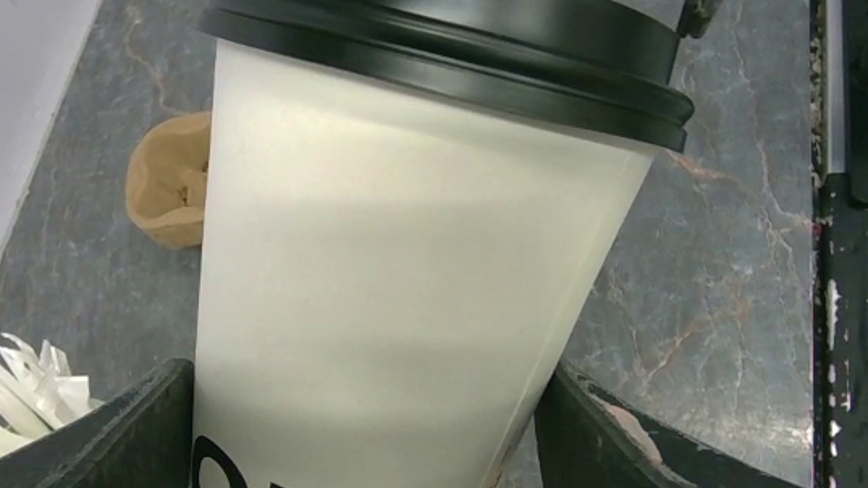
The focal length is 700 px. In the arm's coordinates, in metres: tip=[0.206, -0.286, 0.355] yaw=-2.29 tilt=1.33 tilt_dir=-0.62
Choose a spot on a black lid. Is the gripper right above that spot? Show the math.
Black lid: at (427, 18)
Where the gripper would land: (365, 373)
Gap right in the image ~ 0.035 m
Gap up in the image ~ 0.022 m
Image right, in the arm's axes = (cos(yaw), sin(yaw)) = (cos(-2.29), sin(-2.29)) = (-0.659, -0.752)
Image up, in the arm's axes = (-sin(yaw), cos(yaw)) = (0.752, -0.659)
Move = gap right * image right + gap up * image up = 0.035 * (-0.659, -0.752) + 0.022 * (0.752, -0.659) = (-0.007, -0.041) m
Target = tip + move = (0.206, -0.286) + (-0.007, -0.041) = (0.199, -0.327) m
Length of the move = sqrt((-0.007)**2 + (-0.041)**2) = 0.042 m
Lined up (within 0.02 m)? 0.042 >= 0.02, so no
